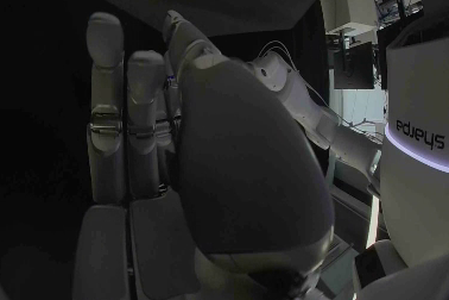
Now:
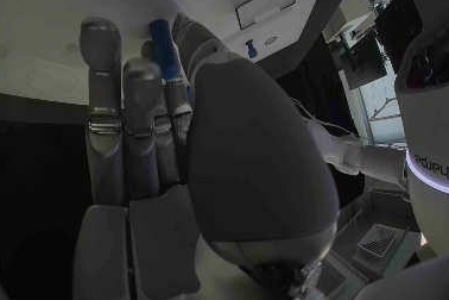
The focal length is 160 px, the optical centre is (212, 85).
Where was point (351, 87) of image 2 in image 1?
[335, 85]
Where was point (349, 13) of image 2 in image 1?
[354, 12]
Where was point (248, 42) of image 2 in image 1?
out of view
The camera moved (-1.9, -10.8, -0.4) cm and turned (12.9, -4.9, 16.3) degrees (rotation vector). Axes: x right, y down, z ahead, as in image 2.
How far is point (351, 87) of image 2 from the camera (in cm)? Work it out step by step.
Match in image 1: (335, 85)
Lens distortion: too large to triangulate
Depth by eye ≈ 138.5 cm
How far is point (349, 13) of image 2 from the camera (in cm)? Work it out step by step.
Match in image 1: (354, 12)
Lens distortion: too large to triangulate
Depth by eye ≈ 111.7 cm
